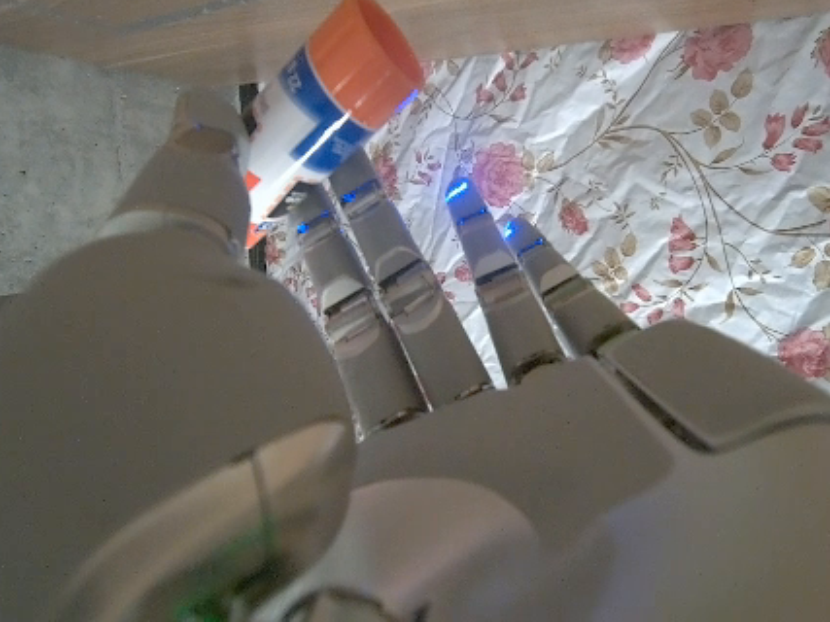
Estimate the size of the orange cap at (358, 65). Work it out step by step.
Actual size ≈ 2.3 cm
Opposite edges: (331, 93), (397, 27)
Size in pixels = √((397 − 331)² + (93 − 27)²) = 93 px
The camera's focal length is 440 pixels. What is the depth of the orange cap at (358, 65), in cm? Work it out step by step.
Distance = focal length × actual size / size in pixels = 440 × 2.3 / 93 = 10.9 cm
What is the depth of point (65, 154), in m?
0.65
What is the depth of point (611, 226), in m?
0.51
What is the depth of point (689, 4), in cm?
38.8
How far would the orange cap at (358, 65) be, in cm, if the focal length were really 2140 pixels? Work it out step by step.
Distance = focal length × actual size / size in pixels = 2140 × 2.3 / 93 = 52.9 cm
